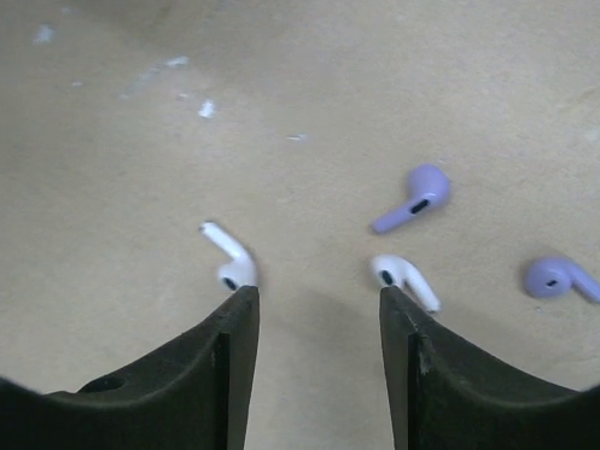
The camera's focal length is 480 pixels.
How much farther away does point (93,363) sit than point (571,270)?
by 26 millimetres

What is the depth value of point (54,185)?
197 millimetres, roughly.

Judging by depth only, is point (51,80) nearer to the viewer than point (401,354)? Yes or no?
no

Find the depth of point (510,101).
179 millimetres, roughly.

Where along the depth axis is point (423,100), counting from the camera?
Roughly 182 millimetres from the viewpoint.

